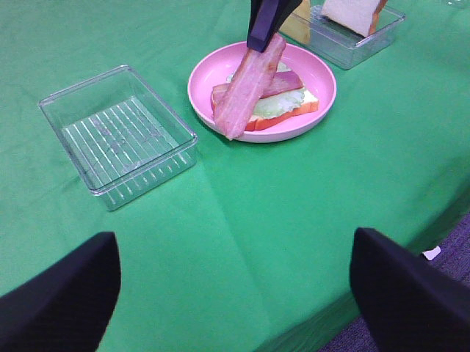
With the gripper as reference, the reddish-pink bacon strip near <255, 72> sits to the right.
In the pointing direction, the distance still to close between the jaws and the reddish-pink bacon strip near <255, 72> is 33 cm.
